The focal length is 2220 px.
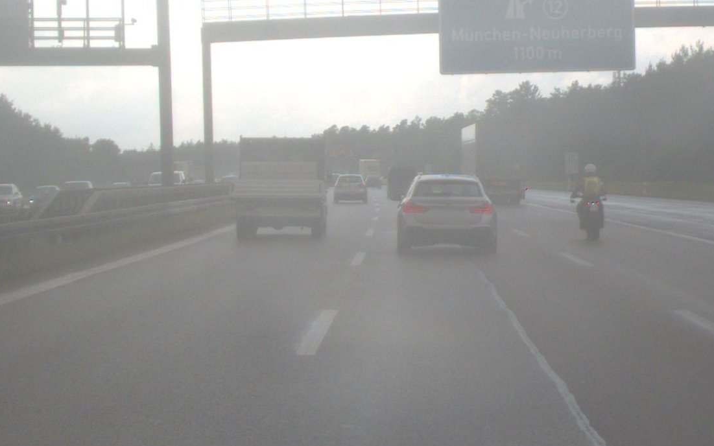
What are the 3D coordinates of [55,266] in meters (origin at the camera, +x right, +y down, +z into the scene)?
(-4.51, 0.65, 33.44)

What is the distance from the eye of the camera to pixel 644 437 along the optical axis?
1244cm

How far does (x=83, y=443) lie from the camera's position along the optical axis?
12.2m

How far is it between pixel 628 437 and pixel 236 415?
2474mm

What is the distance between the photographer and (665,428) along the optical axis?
1291cm

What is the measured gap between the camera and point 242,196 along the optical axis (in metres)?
48.8

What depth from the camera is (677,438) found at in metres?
12.4

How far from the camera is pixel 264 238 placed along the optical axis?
49020mm

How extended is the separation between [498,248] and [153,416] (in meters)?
26.0

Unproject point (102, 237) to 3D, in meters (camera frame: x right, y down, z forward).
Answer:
(-4.60, 0.26, 40.31)

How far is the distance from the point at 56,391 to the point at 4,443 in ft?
9.31

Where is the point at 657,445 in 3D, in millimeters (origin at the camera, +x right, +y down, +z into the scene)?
(1673, 1234, 12359)

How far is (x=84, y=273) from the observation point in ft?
105

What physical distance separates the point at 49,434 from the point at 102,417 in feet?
2.53

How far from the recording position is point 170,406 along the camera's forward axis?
14.3 meters

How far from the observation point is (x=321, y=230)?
161 feet
